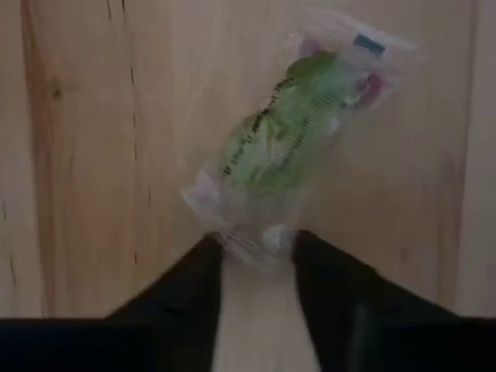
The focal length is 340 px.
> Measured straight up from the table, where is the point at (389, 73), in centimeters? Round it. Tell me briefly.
It's 0 cm up.
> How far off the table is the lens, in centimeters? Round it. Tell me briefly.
It's 10 cm up.
